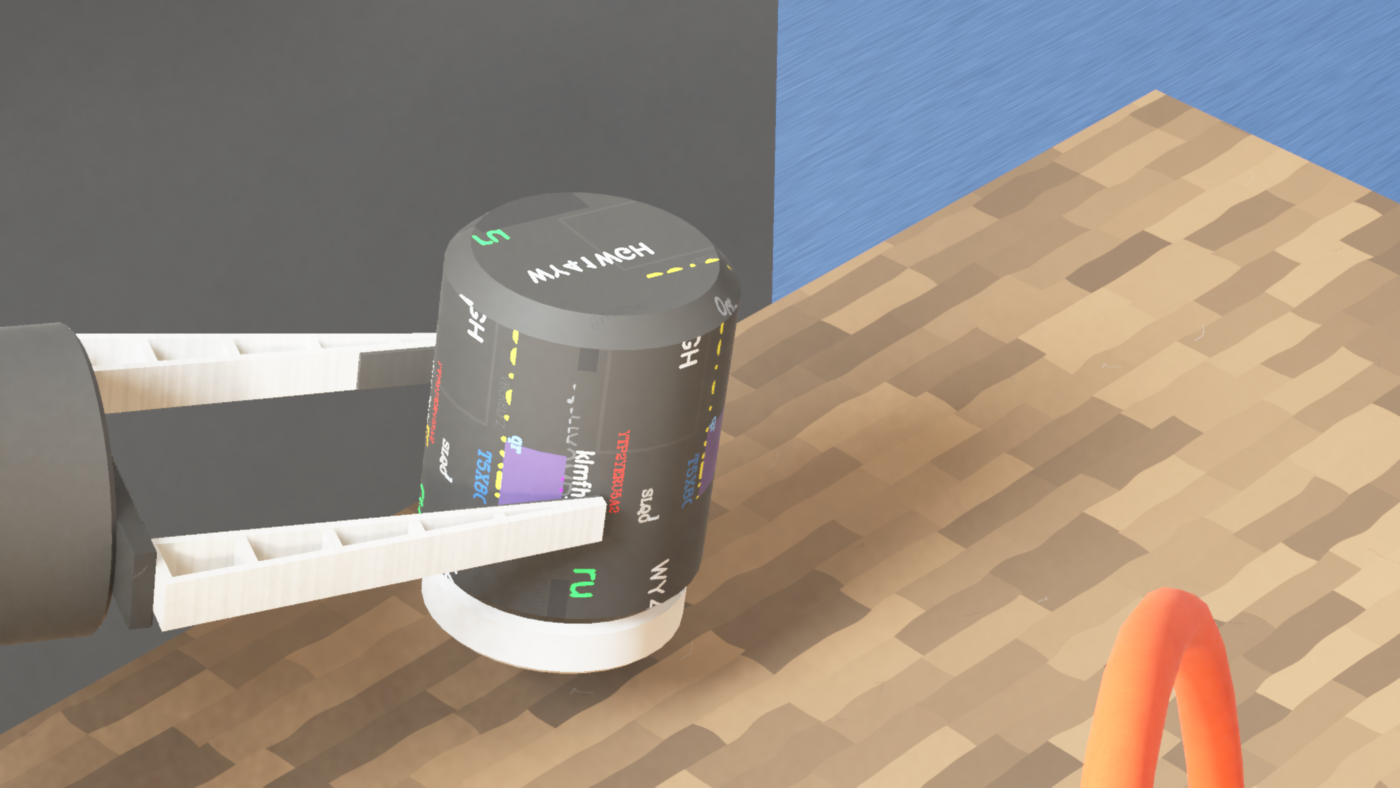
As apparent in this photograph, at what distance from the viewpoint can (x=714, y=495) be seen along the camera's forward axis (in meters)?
1.152

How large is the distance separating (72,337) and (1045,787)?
273 millimetres

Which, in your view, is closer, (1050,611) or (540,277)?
(540,277)

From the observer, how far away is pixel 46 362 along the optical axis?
3.159 feet

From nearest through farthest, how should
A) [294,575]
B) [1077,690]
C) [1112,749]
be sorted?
1. [1112,749]
2. [294,575]
3. [1077,690]

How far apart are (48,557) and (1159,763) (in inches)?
11.56

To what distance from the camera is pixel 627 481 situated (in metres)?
1.005

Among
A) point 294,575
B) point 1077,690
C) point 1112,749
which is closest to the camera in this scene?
point 1112,749

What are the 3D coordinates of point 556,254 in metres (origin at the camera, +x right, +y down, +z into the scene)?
(-0.035, -0.034, 1.008)

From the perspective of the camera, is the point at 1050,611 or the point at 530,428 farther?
the point at 1050,611

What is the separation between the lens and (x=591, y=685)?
108.2 centimetres

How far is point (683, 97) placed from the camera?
1.457m

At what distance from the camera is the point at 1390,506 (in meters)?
1.151

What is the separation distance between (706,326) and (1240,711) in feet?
0.618

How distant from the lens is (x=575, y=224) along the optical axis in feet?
3.353

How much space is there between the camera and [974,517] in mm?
1145

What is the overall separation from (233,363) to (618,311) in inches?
4.32

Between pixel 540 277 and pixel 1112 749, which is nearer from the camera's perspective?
pixel 1112 749

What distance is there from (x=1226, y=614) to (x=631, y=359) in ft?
0.695

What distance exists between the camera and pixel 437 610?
1044mm

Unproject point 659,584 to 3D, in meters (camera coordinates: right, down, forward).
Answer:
(-0.010, 0.048, 1.029)

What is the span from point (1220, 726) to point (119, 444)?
665 millimetres

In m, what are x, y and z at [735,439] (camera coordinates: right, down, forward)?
(0.010, 0.013, 1.175)
